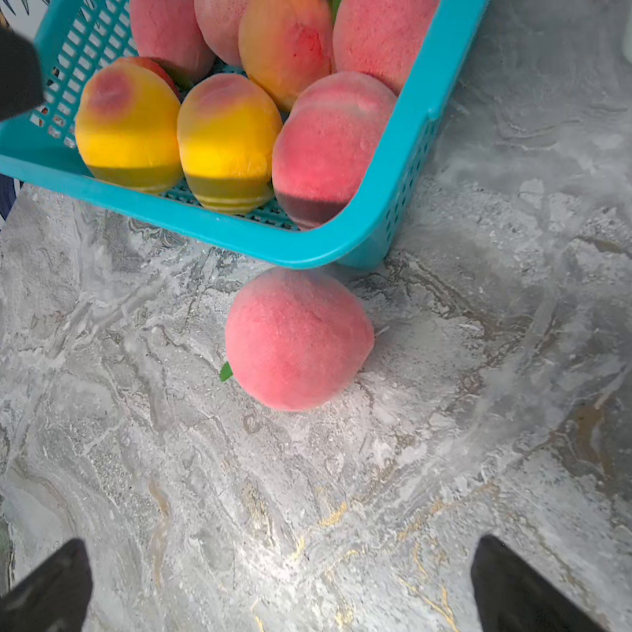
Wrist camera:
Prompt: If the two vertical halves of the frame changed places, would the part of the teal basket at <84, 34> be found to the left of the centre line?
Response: no

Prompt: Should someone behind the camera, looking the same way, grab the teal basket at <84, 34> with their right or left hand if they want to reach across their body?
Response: right

